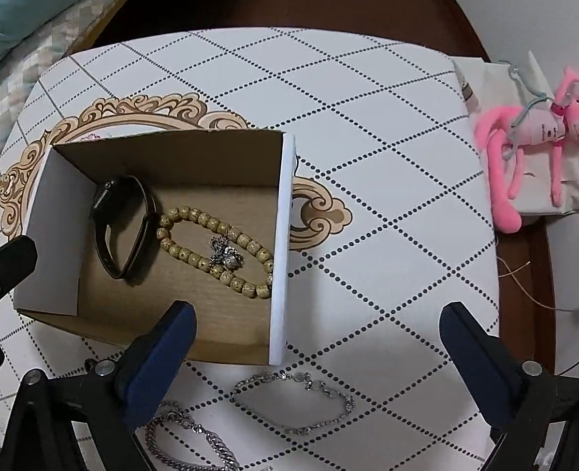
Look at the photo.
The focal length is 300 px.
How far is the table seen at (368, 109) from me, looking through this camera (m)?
0.241 metres
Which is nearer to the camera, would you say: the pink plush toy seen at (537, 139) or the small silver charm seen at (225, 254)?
the small silver charm
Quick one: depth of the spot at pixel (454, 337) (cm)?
8.9 centimetres
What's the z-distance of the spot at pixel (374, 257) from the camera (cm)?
20.8 centimetres
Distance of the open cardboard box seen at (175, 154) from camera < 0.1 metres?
no
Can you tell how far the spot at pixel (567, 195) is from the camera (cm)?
46.5 centimetres
